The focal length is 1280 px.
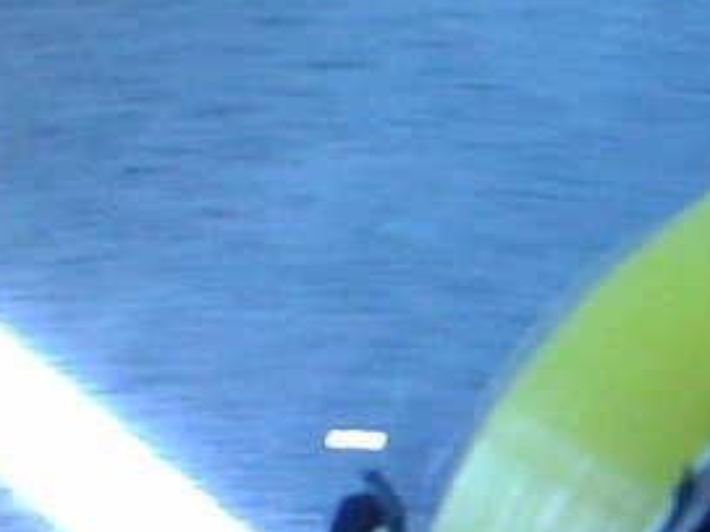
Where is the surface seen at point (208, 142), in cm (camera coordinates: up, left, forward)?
(2.6, 3.1, 27.3)

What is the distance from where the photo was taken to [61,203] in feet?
0.903

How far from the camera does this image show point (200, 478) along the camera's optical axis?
266mm

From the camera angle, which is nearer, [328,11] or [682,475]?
[682,475]

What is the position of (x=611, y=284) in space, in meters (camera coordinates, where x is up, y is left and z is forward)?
(-0.002, -0.021, 0.104)

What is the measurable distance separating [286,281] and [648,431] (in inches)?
6.84

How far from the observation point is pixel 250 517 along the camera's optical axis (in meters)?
0.264

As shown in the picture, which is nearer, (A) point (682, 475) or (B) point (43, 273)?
(A) point (682, 475)

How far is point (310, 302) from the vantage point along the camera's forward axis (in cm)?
26.7

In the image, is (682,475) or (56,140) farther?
(56,140)

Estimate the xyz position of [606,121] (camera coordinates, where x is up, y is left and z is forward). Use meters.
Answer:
(0.030, -0.052, 0.263)

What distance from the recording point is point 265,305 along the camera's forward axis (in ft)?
0.880

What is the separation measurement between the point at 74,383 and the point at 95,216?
3.5 cm

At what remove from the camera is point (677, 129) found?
0.857ft

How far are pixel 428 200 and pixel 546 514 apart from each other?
16.9cm

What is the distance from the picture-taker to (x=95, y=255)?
0.273 m

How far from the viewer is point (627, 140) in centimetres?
26.2

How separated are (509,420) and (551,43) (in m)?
0.177

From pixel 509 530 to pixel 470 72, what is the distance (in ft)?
0.583

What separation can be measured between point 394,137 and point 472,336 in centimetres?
4.5

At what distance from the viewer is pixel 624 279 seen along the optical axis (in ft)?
0.339
